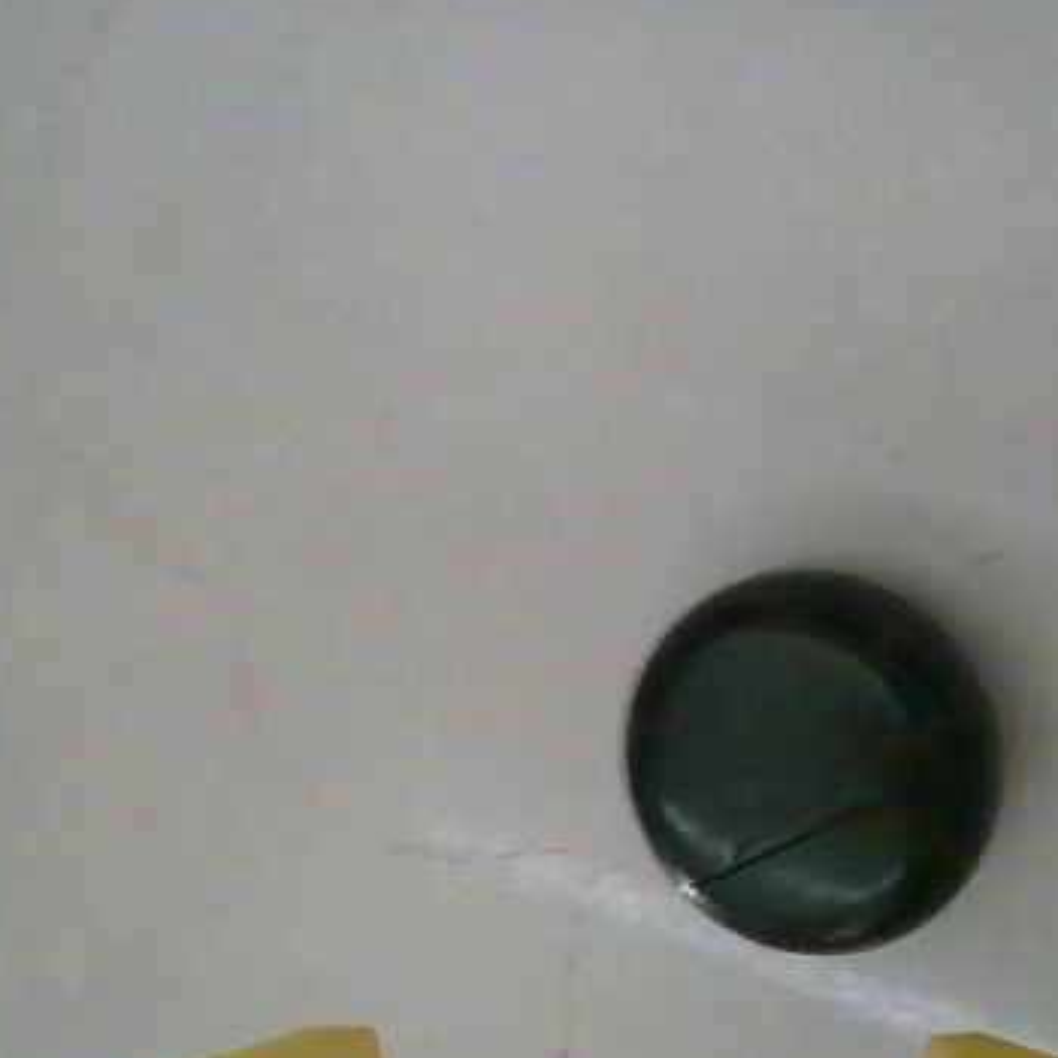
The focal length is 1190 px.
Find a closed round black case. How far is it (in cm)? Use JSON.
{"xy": [814, 757], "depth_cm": 14.4}
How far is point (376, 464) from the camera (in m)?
0.187
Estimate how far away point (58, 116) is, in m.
0.202
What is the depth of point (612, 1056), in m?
0.190
